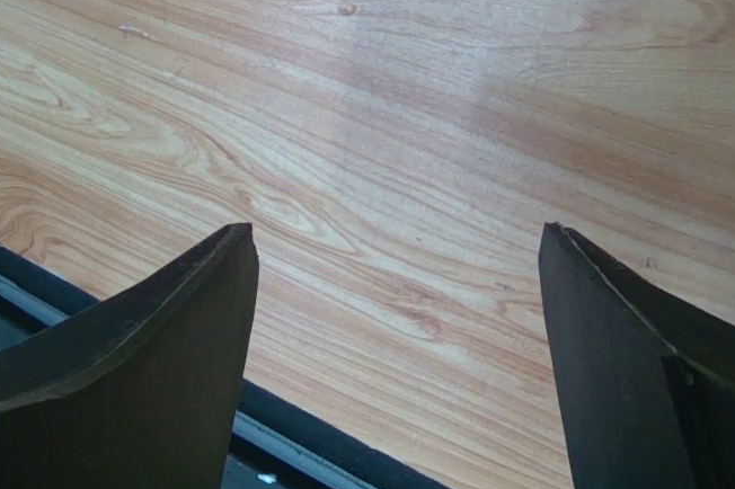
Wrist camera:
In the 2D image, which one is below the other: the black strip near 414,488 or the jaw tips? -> the black strip near 414,488
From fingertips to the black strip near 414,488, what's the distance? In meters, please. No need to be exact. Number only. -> 0.14
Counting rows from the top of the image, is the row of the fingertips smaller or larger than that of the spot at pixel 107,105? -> larger
